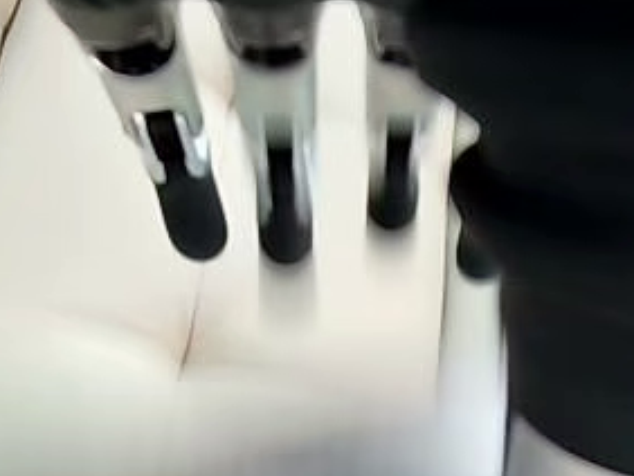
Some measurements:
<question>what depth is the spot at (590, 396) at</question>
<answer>7.7 centimeters</answer>
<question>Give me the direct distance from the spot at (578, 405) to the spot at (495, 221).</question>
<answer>2.7 centimeters</answer>
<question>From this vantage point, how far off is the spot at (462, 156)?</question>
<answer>7.5 centimeters</answer>
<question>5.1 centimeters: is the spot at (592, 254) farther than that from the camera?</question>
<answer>yes</answer>
